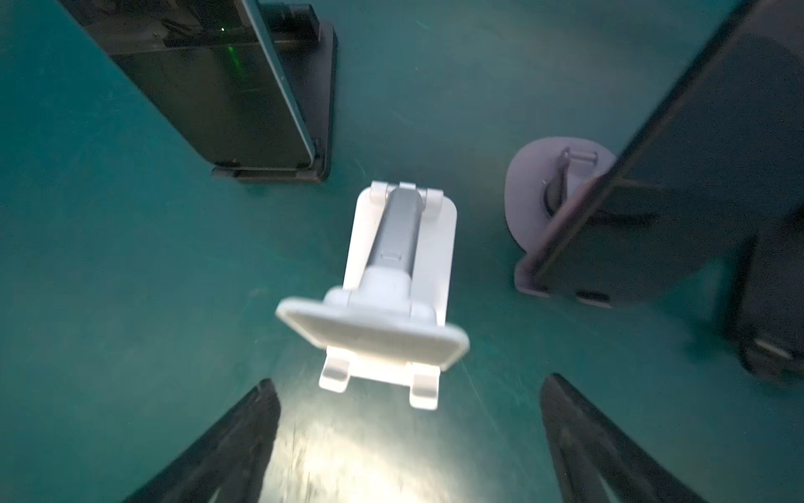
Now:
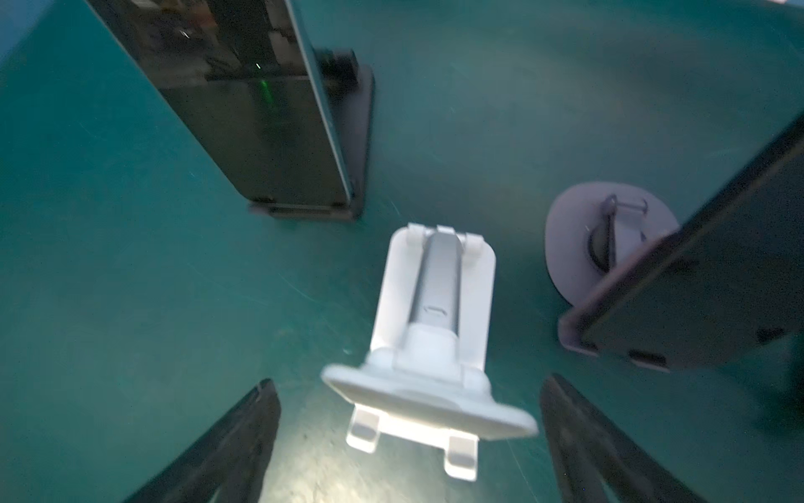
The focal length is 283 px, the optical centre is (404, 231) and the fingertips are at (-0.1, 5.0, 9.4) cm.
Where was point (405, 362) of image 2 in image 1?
[360, 299]
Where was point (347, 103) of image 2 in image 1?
[309, 63]
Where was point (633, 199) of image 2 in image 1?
[585, 152]
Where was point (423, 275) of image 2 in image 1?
[383, 226]
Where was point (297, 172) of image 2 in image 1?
[259, 134]
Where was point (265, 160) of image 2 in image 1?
[227, 123]
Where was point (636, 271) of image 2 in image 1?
[575, 213]
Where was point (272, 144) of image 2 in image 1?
[238, 109]
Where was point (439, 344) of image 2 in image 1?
[392, 283]
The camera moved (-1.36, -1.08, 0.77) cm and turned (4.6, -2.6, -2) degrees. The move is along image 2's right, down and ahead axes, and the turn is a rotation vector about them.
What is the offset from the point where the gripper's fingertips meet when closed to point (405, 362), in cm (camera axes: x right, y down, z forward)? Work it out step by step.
Same point in image 1: (360, 299)
Lens distortion: small, but non-square pixels can throw off triangulation
Depth by eye ≈ 9.7 cm
Right of the camera ≈ 0.0 cm
Down from the camera ≈ 4.2 cm
From the fingertips = (right, down, depth) - fingertips = (0.0, 4.2, 9.7) - (-0.1, 5.0, 9.4) = (0.1, -0.8, 0.3) cm
Between the fingers? maybe
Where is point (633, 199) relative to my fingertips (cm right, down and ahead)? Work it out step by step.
Same point in image 1: (585, 152)
Lens distortion: small
Corrected for the turn = (585, 152) rotated by (-4.6, 2.6, 2) degrees = (602, 181)
Parallax in x = 602 - 633 = -31 px
Pixels from centre = 602 - 404 = 198 px
Depth = (focal length × move right - pixels from centre × move ahead) / parallax = (283 × (-1.36) - 198 × 0.77) / (-31) = (-384.88 - 152.46) / (-31) = -537.34 / (-31) = 17.3 cm
Right of the camera ≈ 14.0 cm
Down from the camera ≈ -1.8 cm
From the fingertips = (right, down, depth) - fingertips = (14.0, -1.8, 17.3) - (-0.1, 5.0, 9.4) = (14.1, -6.8, 7.9) cm
Between the fingers? no
